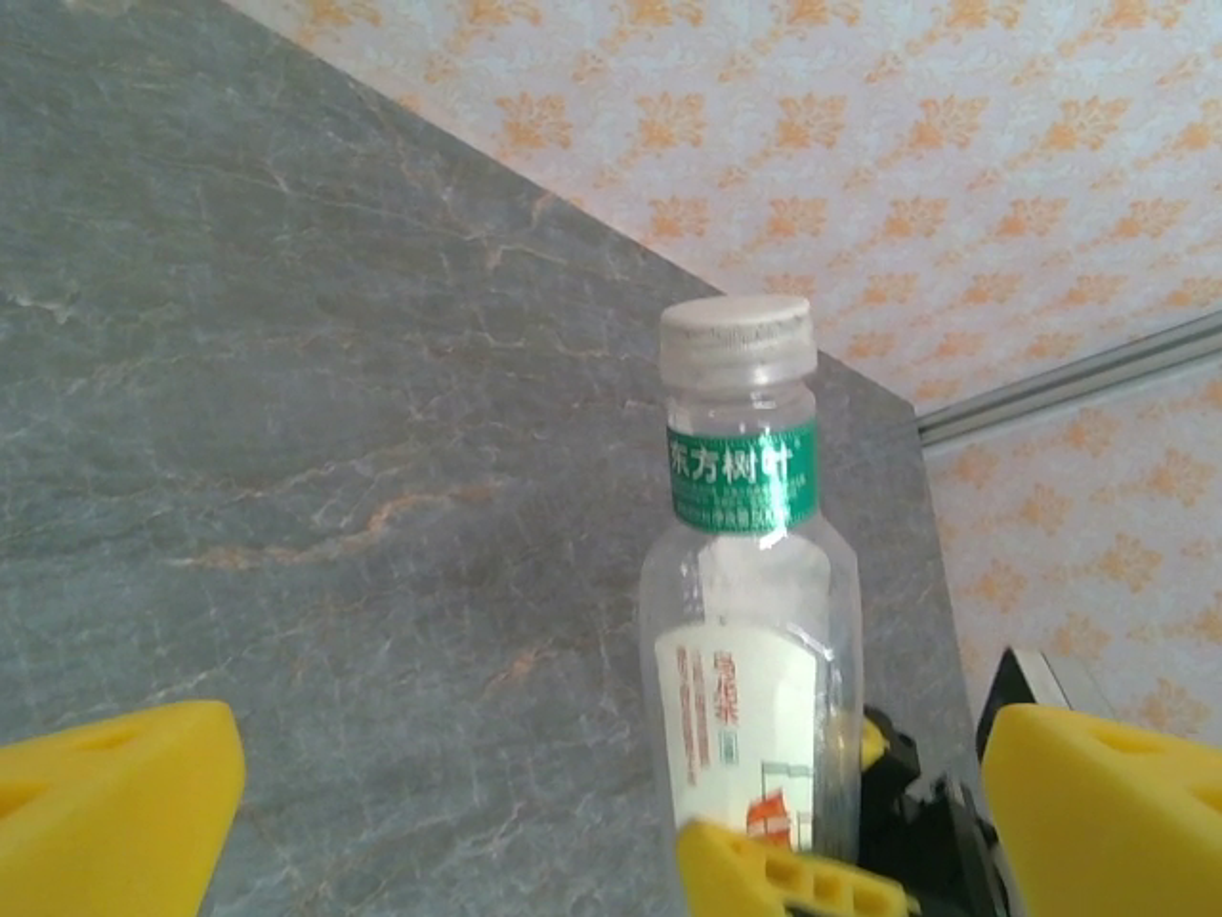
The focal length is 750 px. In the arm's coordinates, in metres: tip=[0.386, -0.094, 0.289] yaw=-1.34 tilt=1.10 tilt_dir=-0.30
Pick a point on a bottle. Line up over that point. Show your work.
Bottle: at (755, 650)
Spot straight below the gripper: (102, 781)
Offset right in the picture ≈ 0.094 m
Offset up in the picture ≈ 0.028 m
Picture right, in the arm's axes = (cos(yaw), sin(yaw)) = (cos(-1.34), sin(-1.34)) = (0.229, -0.973)
Picture up, in the arm's axes = (-sin(yaw), cos(yaw)) = (0.973, 0.229)
Move = offset right · picture right + offset up · picture up = 0.094 · (0.229, -0.973) + 0.028 · (0.973, 0.229) = (0.049, -0.085) m
New position = tip + move = (0.386, -0.094) + (0.049, -0.085) = (0.435, -0.179) m
Length of the move = √(0.049² + (-0.085)²) = 0.098 m
Lined up before moving (within 0.02 m)? 0.098 ≥ 0.02, so no
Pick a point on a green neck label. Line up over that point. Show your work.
Green neck label: at (741, 478)
Spot straight below the gripper: (102, 781)
Offset right in the picture ≈ 0.076 m
Offset up in the picture ≈ 0.067 m
Picture right, in the arm's axes = (cos(yaw), sin(yaw)) = (cos(-1.34), sin(-1.34)) = (0.229, -0.973)
Picture up, in the arm's axes = (-sin(yaw), cos(yaw)) = (0.973, 0.229)
Move = offset right · picture right + offset up · picture up = 0.076 · (0.229, -0.973) + 0.067 · (0.973, 0.229) = (0.083, -0.059) m
New position = tip + move = (0.386, -0.094) + (0.083, -0.059) = (0.469, -0.153) m
Length of the move = √(0.083² + (-0.059)²) = 0.102 m
Lined up before moving (within 0.02 m)? 0.102 ≥ 0.02, so no
